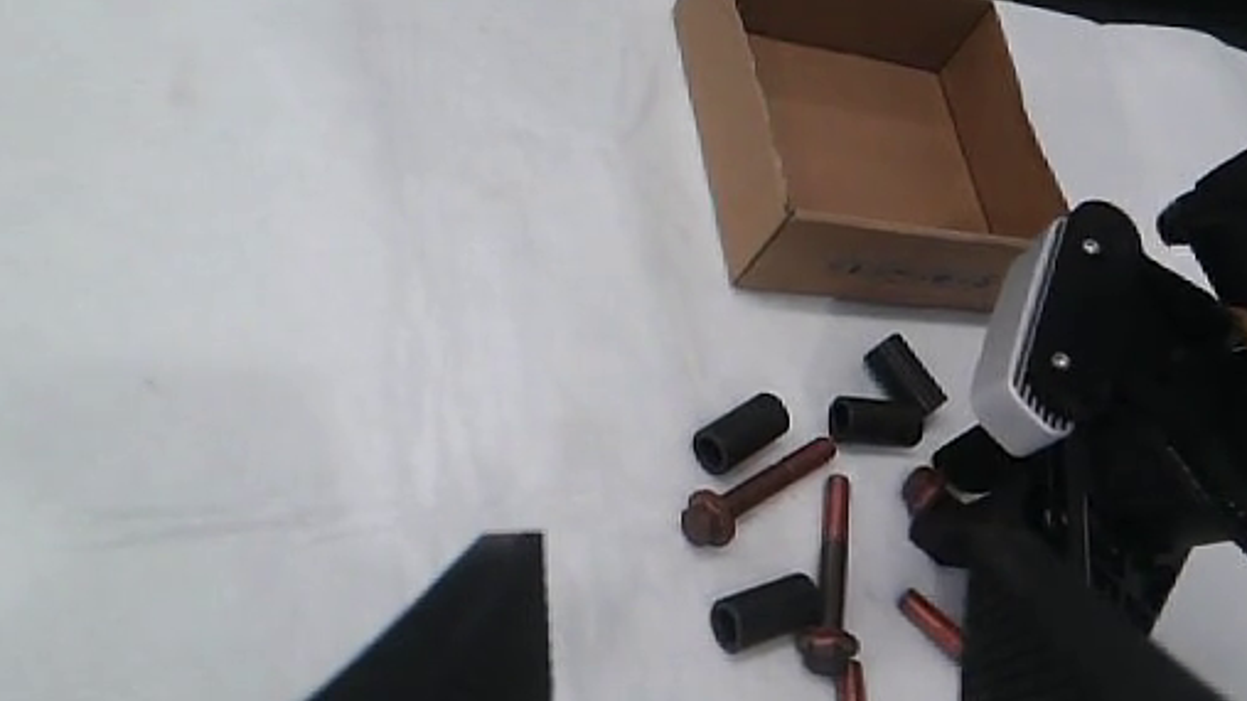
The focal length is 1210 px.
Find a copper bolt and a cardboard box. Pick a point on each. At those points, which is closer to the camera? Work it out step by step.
Copper bolt: pixel (827, 645), depth ≈ 39.4 cm
Cardboard box: pixel (876, 168), depth ≈ 54.1 cm
Depths: 39.4 < 54.1
Closer to the camera: copper bolt
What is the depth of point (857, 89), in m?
0.565
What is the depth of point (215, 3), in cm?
44.0
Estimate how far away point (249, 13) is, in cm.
44.4
